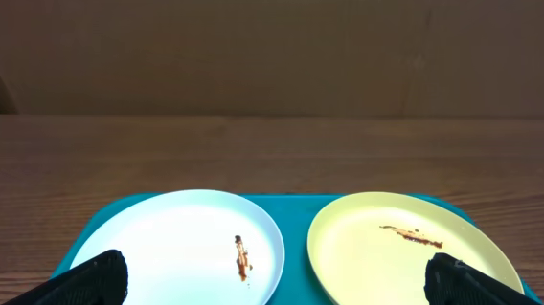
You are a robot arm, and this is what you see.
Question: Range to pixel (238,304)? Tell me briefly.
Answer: 25.4 cm or so.

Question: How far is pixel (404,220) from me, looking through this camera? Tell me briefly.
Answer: That's 34.6 cm.

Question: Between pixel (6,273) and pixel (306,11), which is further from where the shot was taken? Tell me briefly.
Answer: My answer is pixel (306,11).

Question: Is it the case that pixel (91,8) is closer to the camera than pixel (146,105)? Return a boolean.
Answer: True

